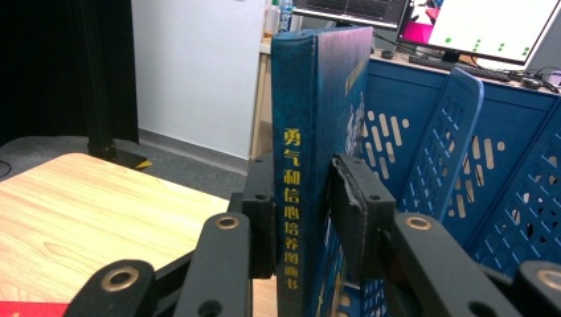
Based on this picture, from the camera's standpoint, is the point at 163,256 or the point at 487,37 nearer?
the point at 163,256

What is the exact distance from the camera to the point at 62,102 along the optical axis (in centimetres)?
140.0

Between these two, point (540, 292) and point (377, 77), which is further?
point (377, 77)

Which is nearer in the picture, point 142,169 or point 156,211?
point 156,211

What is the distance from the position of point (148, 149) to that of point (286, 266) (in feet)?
6.17

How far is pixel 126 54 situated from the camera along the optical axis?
1312 millimetres

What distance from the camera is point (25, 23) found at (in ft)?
3.88

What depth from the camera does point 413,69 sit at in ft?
0.81

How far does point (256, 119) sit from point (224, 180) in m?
0.39

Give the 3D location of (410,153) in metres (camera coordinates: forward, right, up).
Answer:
(0.276, 0.127, 0.005)

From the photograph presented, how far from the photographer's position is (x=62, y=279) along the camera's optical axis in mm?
313

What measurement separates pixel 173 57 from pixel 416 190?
1.56m

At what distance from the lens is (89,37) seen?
1.24 meters

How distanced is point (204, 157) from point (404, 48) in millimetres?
1341

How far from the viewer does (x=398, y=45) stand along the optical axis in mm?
1638

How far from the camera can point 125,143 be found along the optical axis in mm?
1771

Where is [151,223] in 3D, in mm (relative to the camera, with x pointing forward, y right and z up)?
(405, -181, -93)
